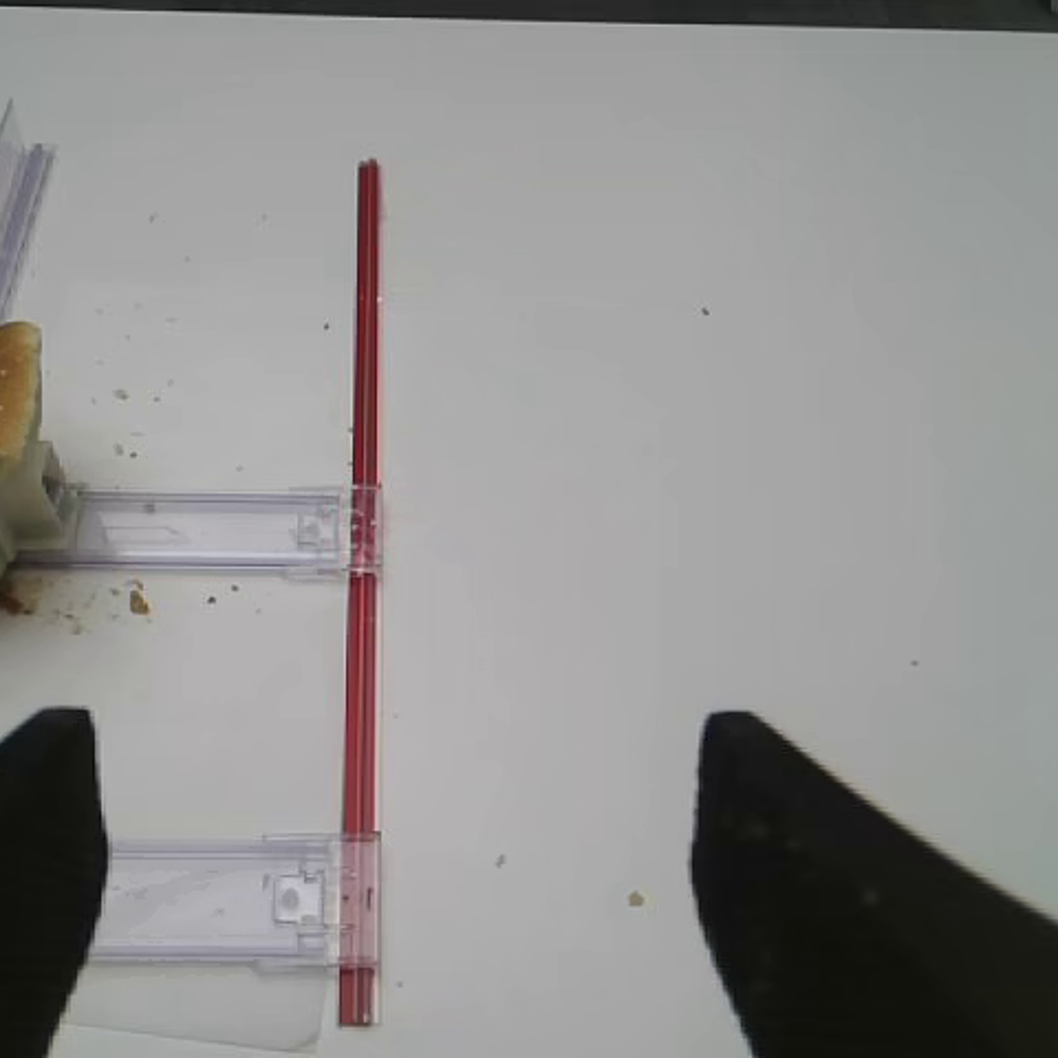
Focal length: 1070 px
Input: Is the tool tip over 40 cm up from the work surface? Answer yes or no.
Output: no
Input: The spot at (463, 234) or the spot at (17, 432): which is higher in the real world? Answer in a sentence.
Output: The one that's higher is the spot at (17, 432).
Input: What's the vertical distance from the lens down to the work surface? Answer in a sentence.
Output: The lens's height over the work surface is 33.6 cm.
